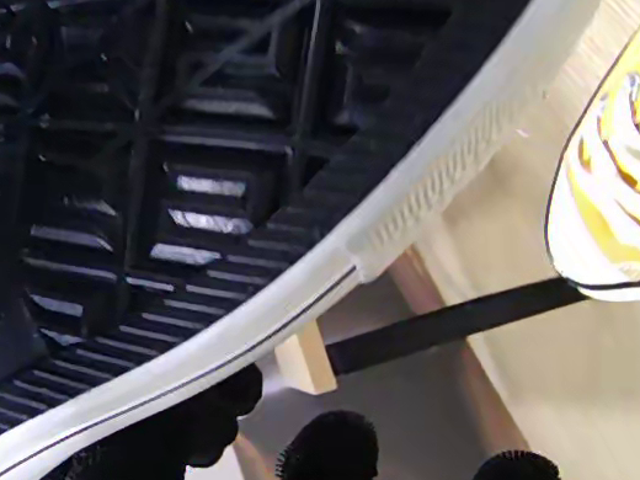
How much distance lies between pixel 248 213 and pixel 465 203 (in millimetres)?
431

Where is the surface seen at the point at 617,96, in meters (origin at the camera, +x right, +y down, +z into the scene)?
(0.095, -0.046, 0.236)

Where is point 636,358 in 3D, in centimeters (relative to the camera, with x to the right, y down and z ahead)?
(15.6, 6.0, 35.9)

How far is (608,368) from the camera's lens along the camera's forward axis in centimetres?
38.6

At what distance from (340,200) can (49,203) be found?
0.046m

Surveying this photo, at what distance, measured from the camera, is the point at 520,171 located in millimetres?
421

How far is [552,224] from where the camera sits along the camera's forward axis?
0.307 m

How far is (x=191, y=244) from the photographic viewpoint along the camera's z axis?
0.095m

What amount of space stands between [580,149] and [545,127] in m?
0.125

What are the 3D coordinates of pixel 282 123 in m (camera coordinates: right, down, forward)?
(-0.006, -0.016, 0.093)

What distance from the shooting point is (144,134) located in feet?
0.325

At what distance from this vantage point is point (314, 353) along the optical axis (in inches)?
14.11

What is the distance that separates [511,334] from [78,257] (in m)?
0.426

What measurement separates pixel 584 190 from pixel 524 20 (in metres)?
0.197

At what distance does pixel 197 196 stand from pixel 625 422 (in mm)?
354

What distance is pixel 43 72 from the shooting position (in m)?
0.105

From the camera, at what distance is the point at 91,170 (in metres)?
0.100

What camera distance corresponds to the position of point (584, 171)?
0.263 metres
